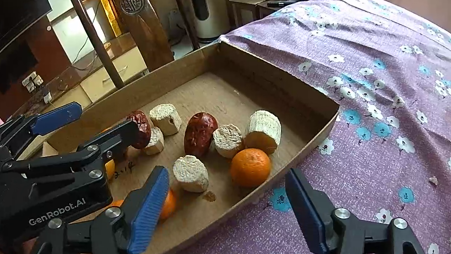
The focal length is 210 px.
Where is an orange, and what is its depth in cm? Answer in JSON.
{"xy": [250, 167], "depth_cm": 16.9}
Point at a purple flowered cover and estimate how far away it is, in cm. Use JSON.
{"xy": [386, 82], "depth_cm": 24.3}
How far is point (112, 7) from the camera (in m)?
1.538
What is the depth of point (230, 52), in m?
0.299
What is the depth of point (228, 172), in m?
0.196
